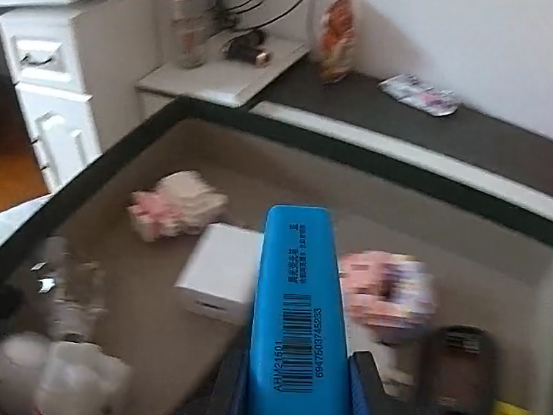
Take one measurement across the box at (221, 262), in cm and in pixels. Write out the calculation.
Real size ≈ 5.3 cm
Edges: (208, 315), (231, 225)
Size in pixels = √((231 - 208)² + (315 - 225)²) = 93 px
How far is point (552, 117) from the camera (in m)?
0.998
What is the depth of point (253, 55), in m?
1.047
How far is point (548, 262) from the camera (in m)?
0.251
